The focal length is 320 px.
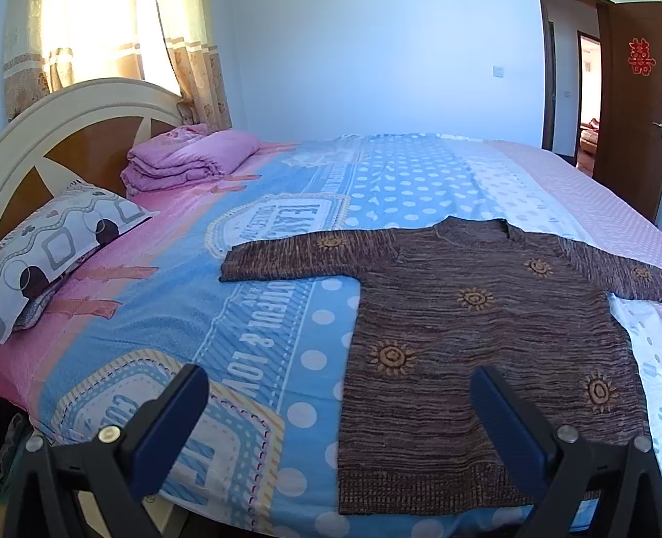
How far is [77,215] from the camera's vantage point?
58.4 centimetres

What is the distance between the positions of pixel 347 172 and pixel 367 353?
0.719 m

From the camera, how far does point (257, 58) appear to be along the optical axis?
206.4cm

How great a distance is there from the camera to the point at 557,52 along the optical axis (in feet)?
8.384

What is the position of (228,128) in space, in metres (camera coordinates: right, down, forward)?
(-0.688, -0.942, 1.870)

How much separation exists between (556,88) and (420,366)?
463.0cm

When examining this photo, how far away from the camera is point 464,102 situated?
2030mm

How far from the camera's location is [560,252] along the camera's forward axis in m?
0.468

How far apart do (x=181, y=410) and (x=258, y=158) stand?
133.7 centimetres

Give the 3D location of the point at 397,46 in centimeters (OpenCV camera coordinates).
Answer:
(49.0, -167.5, 188.9)

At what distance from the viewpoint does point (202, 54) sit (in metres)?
1.425

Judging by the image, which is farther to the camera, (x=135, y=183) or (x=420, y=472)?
(x=135, y=183)

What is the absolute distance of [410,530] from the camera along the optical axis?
19.7 cm

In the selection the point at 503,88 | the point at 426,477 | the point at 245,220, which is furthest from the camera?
the point at 503,88

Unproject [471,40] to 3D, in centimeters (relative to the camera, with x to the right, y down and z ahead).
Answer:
(105.9, -175.1, 174.0)

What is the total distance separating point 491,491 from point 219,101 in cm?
216.4

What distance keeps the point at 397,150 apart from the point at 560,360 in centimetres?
107.2

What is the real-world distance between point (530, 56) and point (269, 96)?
2165mm

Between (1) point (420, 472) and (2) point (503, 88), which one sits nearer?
(1) point (420, 472)

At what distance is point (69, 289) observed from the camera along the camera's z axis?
520 mm

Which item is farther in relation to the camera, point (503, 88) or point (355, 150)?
point (503, 88)

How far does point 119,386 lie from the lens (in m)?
0.316

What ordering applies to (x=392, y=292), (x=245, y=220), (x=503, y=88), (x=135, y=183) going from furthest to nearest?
(x=503, y=88) → (x=135, y=183) → (x=245, y=220) → (x=392, y=292)
